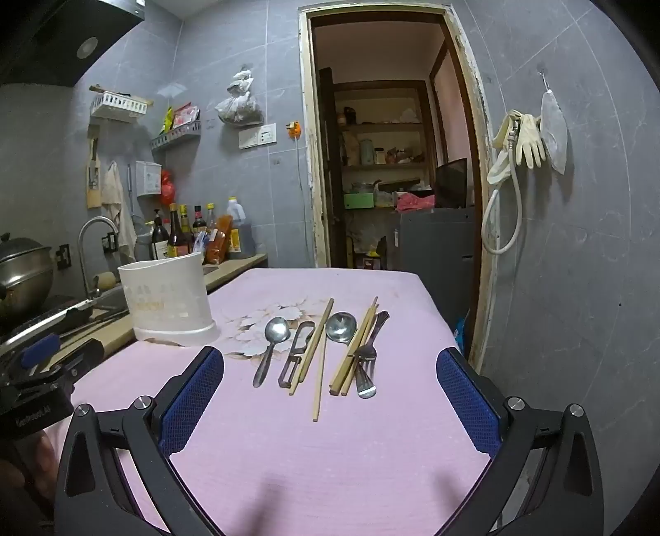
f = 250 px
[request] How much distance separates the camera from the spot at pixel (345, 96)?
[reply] ~76.2 in
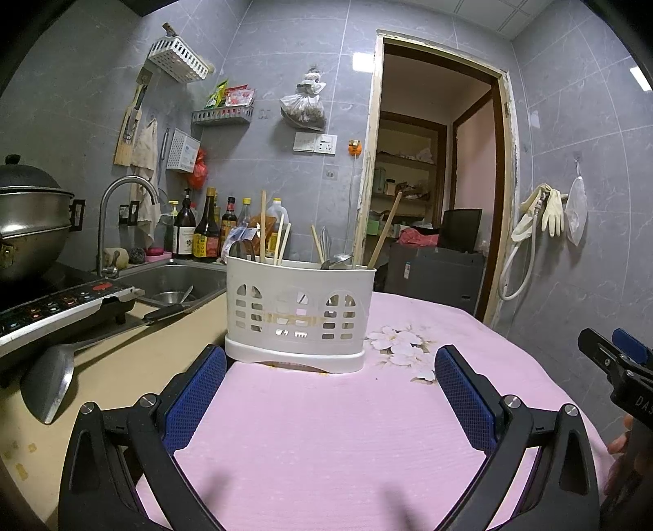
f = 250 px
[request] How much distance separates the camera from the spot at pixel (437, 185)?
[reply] ~80.9 in
